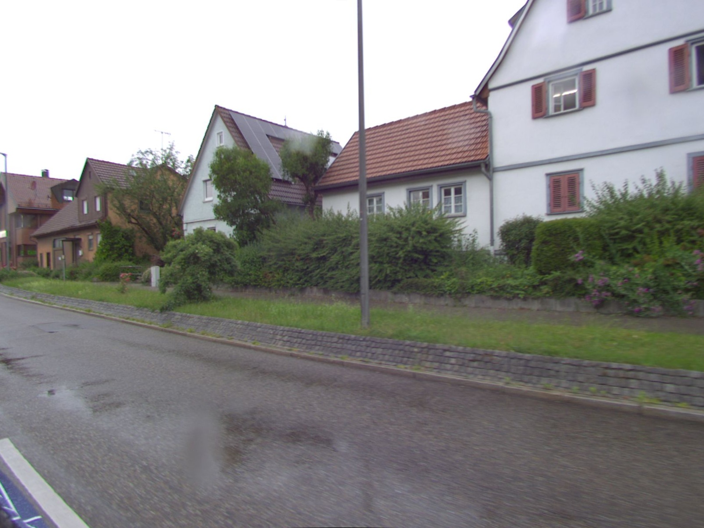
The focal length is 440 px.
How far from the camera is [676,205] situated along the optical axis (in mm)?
8963

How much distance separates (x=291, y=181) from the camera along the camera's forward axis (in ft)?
61.7

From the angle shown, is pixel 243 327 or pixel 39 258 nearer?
pixel 243 327

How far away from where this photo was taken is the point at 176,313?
1055 centimetres

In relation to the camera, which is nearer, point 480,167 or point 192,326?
point 192,326

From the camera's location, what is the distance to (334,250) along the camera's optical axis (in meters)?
13.1

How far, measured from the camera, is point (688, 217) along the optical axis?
29.0 feet

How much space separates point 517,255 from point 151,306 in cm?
994

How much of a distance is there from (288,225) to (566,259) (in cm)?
1037

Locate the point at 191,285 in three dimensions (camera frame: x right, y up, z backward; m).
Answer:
(-4.24, -0.55, -11.50)

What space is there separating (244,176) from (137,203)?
20.8 metres

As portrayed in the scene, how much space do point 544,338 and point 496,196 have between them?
311 inches

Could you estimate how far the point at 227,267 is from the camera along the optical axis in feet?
40.5

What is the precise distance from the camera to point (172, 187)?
29.3m

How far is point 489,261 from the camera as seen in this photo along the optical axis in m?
11.9

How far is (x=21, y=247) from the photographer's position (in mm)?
43684

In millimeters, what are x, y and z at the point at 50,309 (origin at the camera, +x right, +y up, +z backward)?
(-10744, -1583, -15486)

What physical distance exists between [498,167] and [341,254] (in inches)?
207

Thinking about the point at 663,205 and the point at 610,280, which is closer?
the point at 610,280

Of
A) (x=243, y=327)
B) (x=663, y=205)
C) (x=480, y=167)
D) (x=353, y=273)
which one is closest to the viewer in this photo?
(x=243, y=327)

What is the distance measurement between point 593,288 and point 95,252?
105 feet

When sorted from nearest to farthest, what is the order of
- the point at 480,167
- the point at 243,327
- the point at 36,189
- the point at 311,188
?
the point at 243,327, the point at 480,167, the point at 311,188, the point at 36,189

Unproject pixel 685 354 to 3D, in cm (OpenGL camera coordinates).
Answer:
(375, -99, -500)
